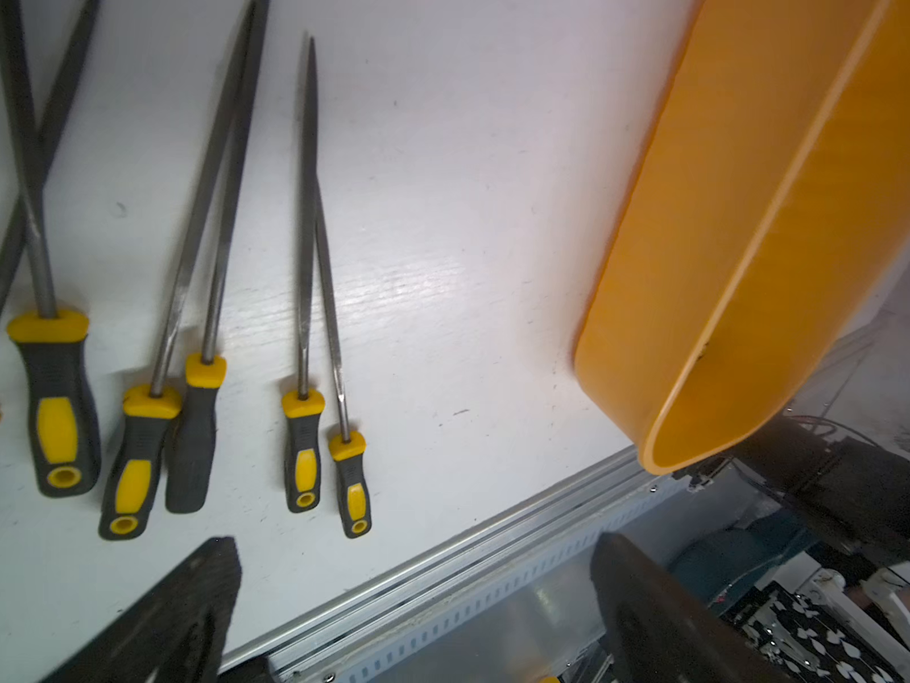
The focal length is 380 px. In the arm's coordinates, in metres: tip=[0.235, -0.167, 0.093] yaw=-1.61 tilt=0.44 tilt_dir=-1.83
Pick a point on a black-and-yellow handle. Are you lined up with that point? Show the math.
Black-and-yellow handle: at (62, 420)
Spot straight below the gripper: (335, 364)
Gap right in the image ≈ -0.085 m
Gap up in the image ≈ 0.013 m, after correcting for the viewing angle (in raw pixels, the point is below the landing spot)
Image right, in the arm's axes = (cos(yaw), sin(yaw)) = (cos(-1.61), sin(-1.61)) = (-0.039, -0.999)
Image up, in the arm's axes = (-sin(yaw), cos(yaw)) = (0.999, -0.039)
Move = gap right · image right + gap up · image up = -0.085 · (-0.039, -0.999) + 0.013 · (0.999, -0.039) = (0.016, 0.084) m
Target = tip + move = (0.235, -0.167) + (0.016, 0.084) = (0.251, -0.083) m
Distance to move = √(0.016² + 0.084²) = 0.086 m
Lined up (within 0.02 m)? 0.086 ≥ 0.02, so no
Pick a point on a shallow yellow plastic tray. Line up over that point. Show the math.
Shallow yellow plastic tray: at (809, 143)
Spot straight below the gripper: (335, 364)
Gap right in the image ≈ 0.151 m
Gap up in the image ≈ 0.076 m
Image right, in the arm's axes = (cos(yaw), sin(yaw)) = (cos(-1.61), sin(-1.61)) = (-0.039, -0.999)
Image up, in the arm's axes = (-sin(yaw), cos(yaw)) = (0.999, -0.039)
Move = gap right · image right + gap up · image up = 0.151 · (-0.039, -0.999) + 0.076 · (0.999, -0.039) = (0.070, -0.154) m
Target = tip + move = (0.235, -0.167) + (0.070, -0.154) = (0.305, -0.321) m
Distance to move = √(0.070² + (-0.154)²) = 0.169 m
Lined up before the move (within 0.02 m)? 0.169 ≥ 0.02, so no
